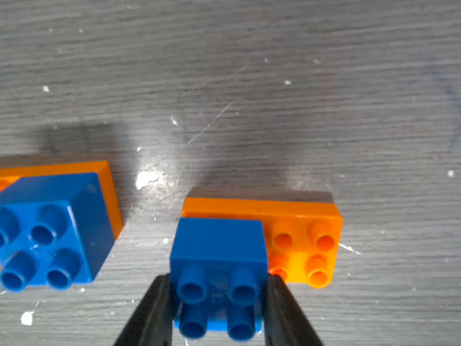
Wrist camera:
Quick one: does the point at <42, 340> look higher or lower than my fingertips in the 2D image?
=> lower
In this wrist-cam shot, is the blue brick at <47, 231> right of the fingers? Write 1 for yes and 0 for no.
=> 0
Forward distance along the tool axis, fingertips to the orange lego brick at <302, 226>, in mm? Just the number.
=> 13
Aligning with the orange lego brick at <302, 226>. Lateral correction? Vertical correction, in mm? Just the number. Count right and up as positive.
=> 28, 14
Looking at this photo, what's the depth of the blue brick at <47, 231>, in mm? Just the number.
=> 86
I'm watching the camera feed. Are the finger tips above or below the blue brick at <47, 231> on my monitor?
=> below
